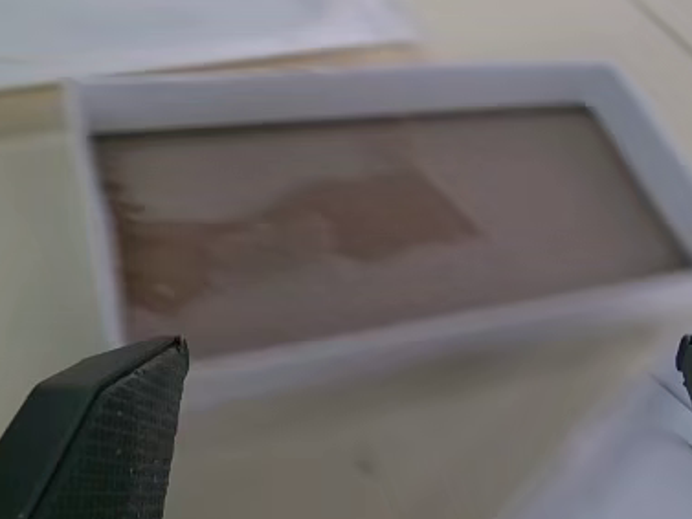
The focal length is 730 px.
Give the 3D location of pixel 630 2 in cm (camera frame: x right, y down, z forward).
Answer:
(12.8, -11.6, 32.8)

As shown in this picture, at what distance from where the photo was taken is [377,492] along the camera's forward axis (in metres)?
0.156

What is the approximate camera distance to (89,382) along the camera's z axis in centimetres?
7.6

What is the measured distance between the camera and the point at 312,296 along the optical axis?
186 mm

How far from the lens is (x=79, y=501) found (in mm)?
66

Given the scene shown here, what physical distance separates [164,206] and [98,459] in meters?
0.129

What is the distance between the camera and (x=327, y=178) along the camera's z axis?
21.5 cm

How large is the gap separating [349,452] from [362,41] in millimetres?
158

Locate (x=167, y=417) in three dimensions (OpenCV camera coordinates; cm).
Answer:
(-2.3, 2.0, 9.2)

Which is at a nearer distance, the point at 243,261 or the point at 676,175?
the point at 243,261

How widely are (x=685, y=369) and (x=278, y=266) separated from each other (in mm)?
112

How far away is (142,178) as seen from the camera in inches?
7.77

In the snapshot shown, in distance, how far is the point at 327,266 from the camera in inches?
7.64

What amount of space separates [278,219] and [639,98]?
0.157m

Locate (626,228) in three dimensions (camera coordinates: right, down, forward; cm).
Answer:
(9.0, -1.0, 23.1)

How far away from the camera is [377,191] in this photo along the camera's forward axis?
0.711 feet

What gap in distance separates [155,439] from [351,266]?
0.113 m

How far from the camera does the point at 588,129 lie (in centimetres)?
25.9

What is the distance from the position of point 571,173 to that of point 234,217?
11.6cm
